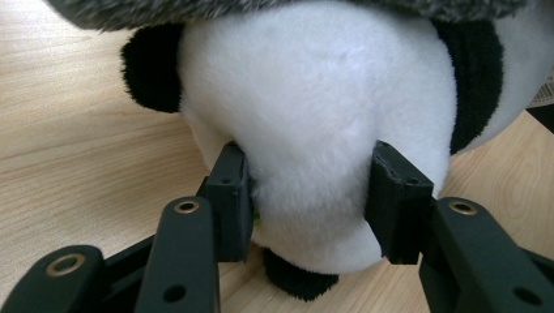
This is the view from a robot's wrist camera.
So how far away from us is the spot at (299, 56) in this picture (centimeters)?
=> About 9.0 cm
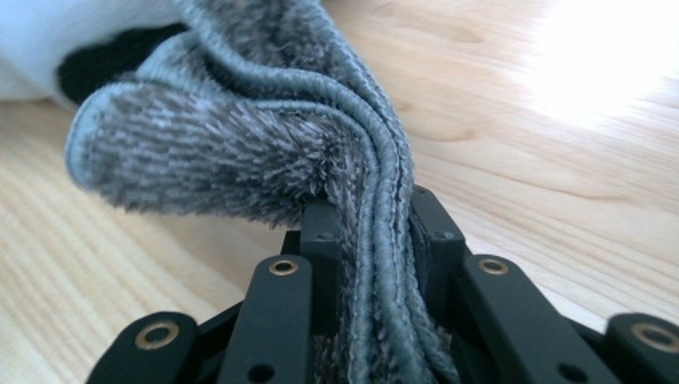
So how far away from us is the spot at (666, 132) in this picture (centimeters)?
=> About 15.0 cm
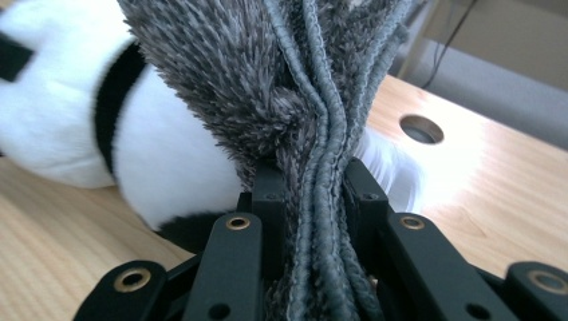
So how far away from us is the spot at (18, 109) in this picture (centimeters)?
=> About 15.9 cm
